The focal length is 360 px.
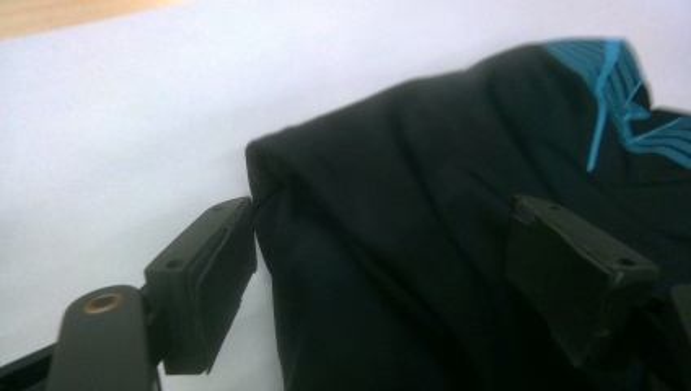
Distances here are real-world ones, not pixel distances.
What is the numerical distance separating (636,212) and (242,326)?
0.15 metres

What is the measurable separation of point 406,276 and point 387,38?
160 millimetres

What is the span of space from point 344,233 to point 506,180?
0.07 metres

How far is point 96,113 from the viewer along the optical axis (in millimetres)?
158

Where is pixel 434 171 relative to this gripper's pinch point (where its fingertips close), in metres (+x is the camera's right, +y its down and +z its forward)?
(0.021, -0.016, 0.007)

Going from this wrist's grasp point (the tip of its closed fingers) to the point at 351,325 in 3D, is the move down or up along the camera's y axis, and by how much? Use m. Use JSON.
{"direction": "down", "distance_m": 0.025}

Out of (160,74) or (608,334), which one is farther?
(160,74)

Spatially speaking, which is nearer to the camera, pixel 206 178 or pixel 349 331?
pixel 349 331

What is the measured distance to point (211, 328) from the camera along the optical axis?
0.233ft

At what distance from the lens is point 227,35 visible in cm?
19.2

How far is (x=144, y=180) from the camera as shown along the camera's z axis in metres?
0.14

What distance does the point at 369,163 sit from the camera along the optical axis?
11.5cm

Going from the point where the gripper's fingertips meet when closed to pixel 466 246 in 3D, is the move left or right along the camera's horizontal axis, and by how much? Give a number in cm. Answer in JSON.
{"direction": "right", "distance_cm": 2.4}

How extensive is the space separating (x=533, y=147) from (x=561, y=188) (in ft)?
0.09

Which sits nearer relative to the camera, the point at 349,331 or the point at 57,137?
the point at 349,331

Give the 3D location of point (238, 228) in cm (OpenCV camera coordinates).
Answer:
(-2.7, 0.8, 8.8)

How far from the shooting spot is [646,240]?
0.387ft

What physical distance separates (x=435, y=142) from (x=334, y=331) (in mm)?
83

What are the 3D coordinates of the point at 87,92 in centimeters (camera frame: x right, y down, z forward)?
(-12.1, -4.8, 16.3)

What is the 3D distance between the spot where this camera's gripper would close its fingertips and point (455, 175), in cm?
3.3

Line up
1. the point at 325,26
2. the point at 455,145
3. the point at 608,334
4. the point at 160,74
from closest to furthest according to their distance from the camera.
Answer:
the point at 608,334 < the point at 455,145 < the point at 160,74 < the point at 325,26

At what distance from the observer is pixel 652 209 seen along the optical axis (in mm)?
127

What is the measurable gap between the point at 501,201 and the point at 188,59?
0.16 m

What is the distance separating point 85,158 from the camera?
0.482ft

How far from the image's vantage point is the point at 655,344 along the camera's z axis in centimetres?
6.0

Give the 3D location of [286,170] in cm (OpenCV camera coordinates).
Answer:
(-1.8, -0.8, 10.5)

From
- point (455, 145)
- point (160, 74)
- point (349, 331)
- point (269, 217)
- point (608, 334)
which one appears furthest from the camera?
point (160, 74)
